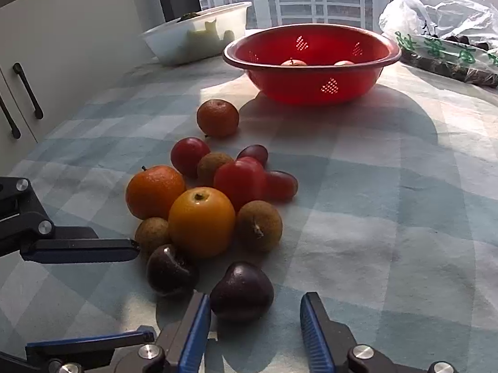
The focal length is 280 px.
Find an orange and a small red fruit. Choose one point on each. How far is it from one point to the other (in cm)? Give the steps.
Orange: pixel (203, 215), depth ≈ 13.6 cm
Small red fruit: pixel (281, 186), depth ≈ 16.8 cm
Difference across the image ≈ 4.6 cm
Depth difference = 16.8 − 13.6 = 3.2 cm
Distance = √(difference across the image² + depth difference²) = √(4.6² + 3.2²) = 5.6 cm
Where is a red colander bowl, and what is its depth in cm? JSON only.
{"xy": [320, 44], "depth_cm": 31.1}
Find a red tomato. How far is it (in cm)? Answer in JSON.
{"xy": [241, 180], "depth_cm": 15.5}
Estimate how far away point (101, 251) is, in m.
0.116
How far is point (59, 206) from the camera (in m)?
0.217
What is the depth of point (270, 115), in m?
0.255
